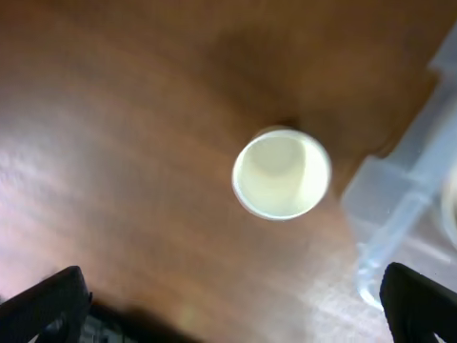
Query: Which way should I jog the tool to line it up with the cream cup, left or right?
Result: Hmm, right.
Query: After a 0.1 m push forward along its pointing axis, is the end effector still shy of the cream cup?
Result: yes
